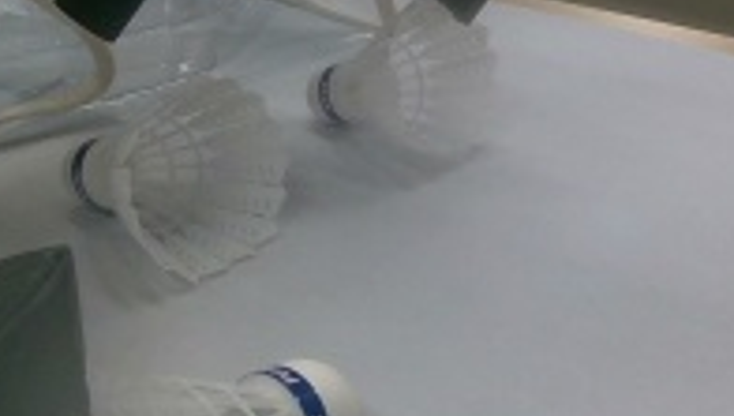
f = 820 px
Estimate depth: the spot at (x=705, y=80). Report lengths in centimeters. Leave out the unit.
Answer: 40.2
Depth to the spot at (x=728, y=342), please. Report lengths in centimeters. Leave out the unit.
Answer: 22.3
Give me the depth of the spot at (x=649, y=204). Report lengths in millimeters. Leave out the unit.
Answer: 293
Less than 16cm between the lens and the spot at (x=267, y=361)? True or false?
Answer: false
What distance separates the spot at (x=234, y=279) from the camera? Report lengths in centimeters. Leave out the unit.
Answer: 25.6
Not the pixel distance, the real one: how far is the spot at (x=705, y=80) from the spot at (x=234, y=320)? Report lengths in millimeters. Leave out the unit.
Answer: 282
